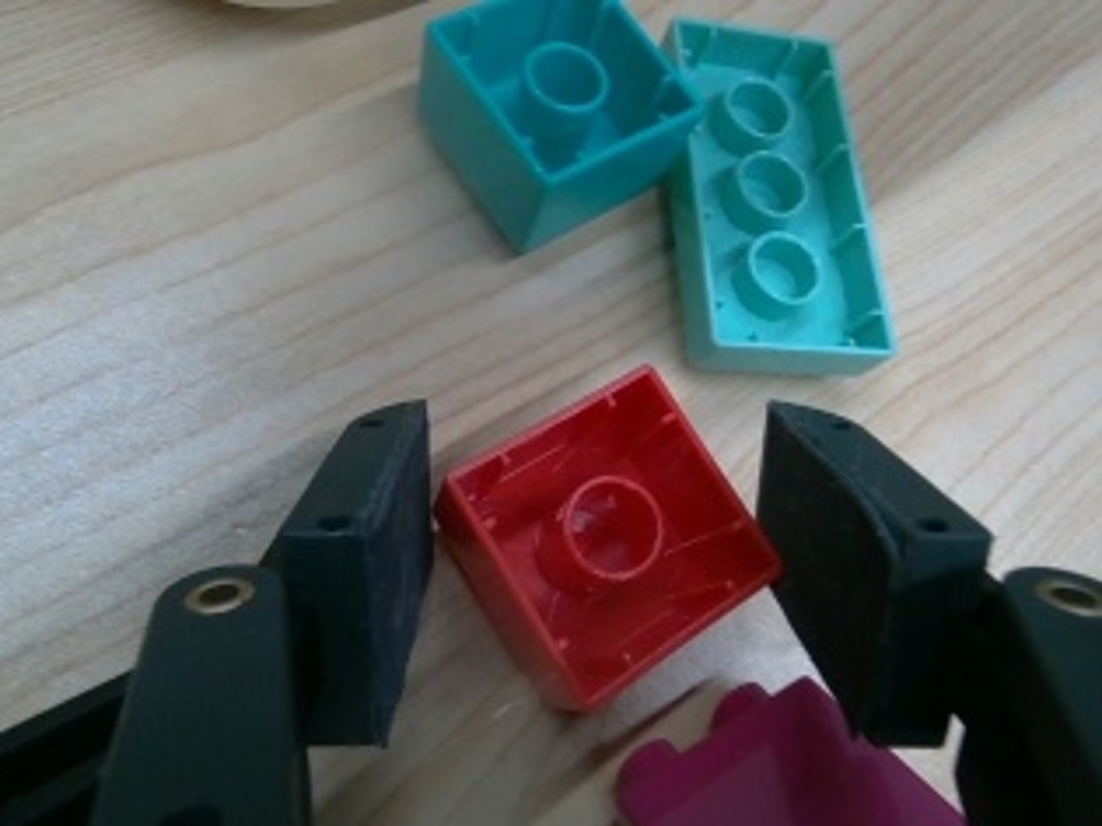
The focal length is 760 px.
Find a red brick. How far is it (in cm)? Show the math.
Position in the image: (603, 561)
Endpoints: (530, 433), (675, 652)
Apparent size = sqrt((675 - 530)^2 + (652 - 433)^2) = 263 px
Actual size ≈ 2.9 cm
Distance = focal length * actual size / apparent size = 760 * 2.9 / 263 = 8.4 cm
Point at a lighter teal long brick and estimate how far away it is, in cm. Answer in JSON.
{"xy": [778, 211], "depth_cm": 13.3}
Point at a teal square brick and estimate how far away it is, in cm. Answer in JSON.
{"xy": [551, 113], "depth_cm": 11.2}
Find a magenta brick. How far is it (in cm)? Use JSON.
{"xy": [778, 778], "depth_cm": 9.1}
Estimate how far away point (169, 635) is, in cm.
6.1
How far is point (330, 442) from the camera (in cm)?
11.1
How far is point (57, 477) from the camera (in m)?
0.102
